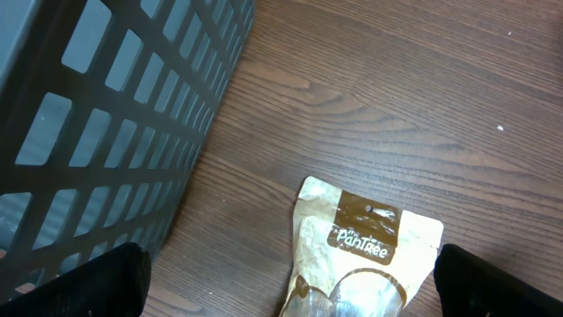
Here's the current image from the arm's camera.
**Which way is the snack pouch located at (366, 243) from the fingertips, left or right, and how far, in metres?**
0.088 right

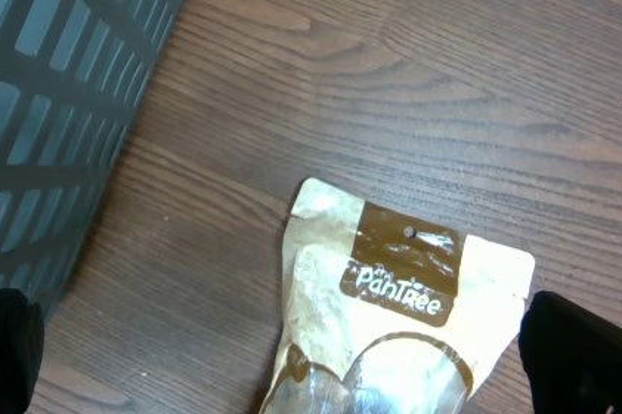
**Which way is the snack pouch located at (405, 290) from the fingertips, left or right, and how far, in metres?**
0.088 right

